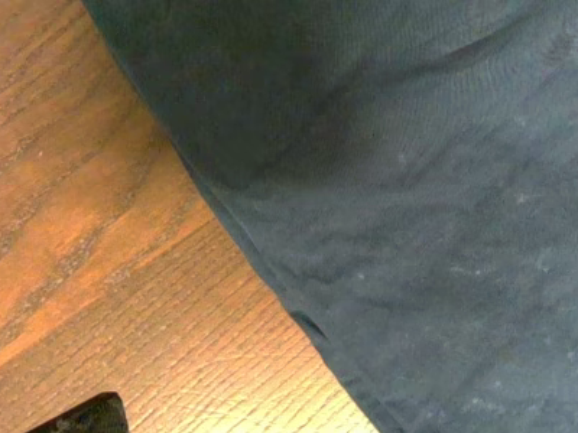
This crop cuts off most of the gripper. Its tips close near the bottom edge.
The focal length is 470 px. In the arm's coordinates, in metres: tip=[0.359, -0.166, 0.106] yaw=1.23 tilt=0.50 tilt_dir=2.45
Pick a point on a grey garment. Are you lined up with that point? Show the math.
Grey garment: at (506, 178)
Going straight down, the gripper lands at: (305, 347)
Error right in the image ≈ 0.088 m
Error up in the image ≈ 0.076 m
Image right, in the arm's axes = (cos(yaw), sin(yaw)) = (cos(1.23), sin(1.23)) = (0.334, 0.942)
Image up, in the arm's axes = (-sin(yaw), cos(yaw)) = (-0.942, 0.334)
Move = error right × image right + error up × image up = 0.088 × (0.334, 0.942) + 0.076 × (-0.942, 0.334) = (-0.042, 0.108) m
Goal = tip + move = (0.359, -0.166) + (-0.042, 0.108) = (0.317, -0.058) m
Distance to move = √((-0.042)² + 0.108²) = 0.116 m
Lined up (within 0.02 m)? 0.116 ≥ 0.02, so no
